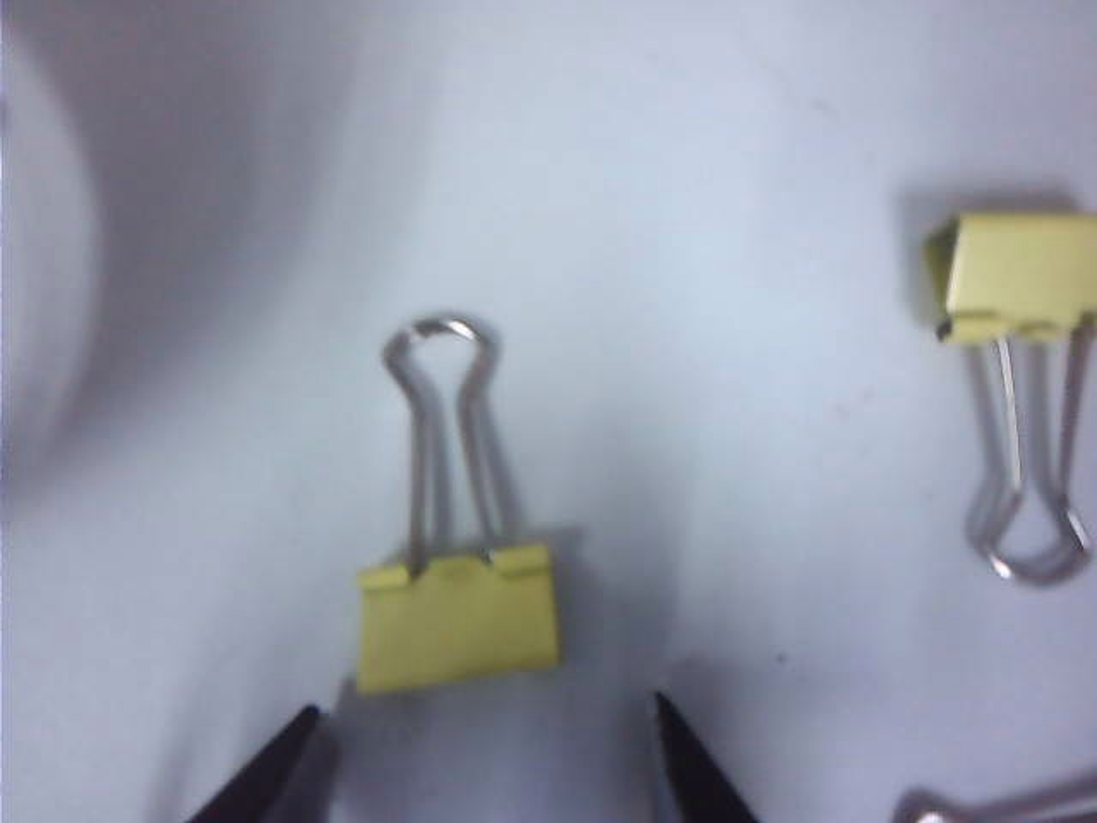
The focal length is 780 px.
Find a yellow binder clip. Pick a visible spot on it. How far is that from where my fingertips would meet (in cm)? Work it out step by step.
Where the fingertips would meet: at (487, 725), depth ≈ 9.5 cm
Yellow binder clip: at (448, 618), depth ≈ 9.6 cm
Ahead = object depth − fingertip depth = 9.6 − 9.5 = 0.1 cm
Right of the fingertips ≈ -0.5 cm
Down from the fingertips ≈ -1.3 cm
Distance = √(ahead² + right² + down²) = √(0.1² + (-0.5)² + (-1.3)²) = 1.4 cm
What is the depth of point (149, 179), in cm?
10.3
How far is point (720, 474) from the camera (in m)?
0.101
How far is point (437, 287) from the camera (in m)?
0.102
